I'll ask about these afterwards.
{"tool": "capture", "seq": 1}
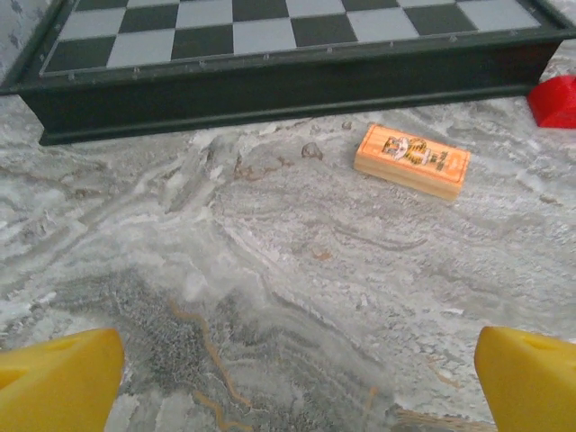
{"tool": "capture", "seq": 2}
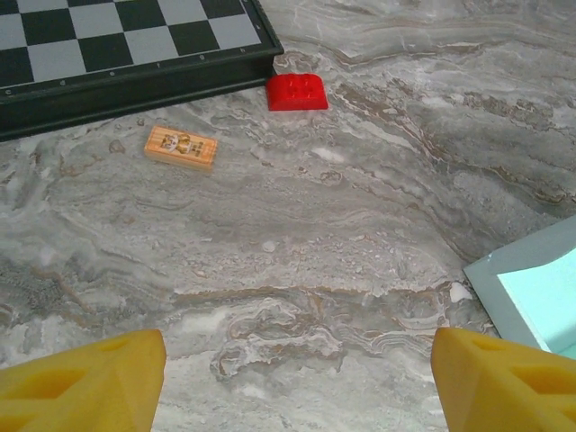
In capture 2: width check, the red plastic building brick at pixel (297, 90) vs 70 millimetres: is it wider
no
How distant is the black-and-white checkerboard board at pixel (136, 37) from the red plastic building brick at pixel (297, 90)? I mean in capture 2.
158 millimetres
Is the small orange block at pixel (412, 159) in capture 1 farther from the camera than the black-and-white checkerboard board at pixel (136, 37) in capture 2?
no
